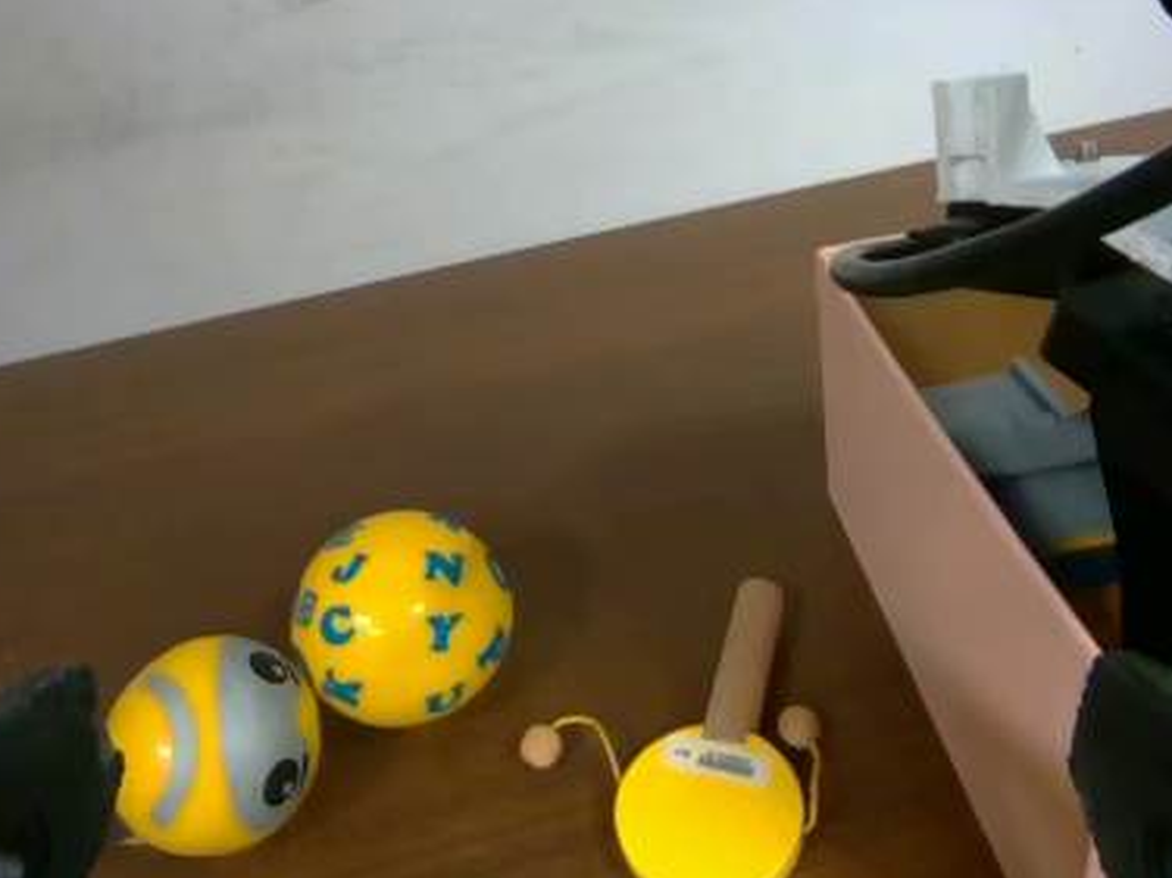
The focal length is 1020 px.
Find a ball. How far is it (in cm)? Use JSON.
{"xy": [401, 601], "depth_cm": 28.1}
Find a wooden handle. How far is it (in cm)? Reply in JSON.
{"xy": [757, 610], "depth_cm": 31.4}
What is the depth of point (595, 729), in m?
0.304
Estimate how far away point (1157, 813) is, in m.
0.082
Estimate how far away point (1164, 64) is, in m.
0.644
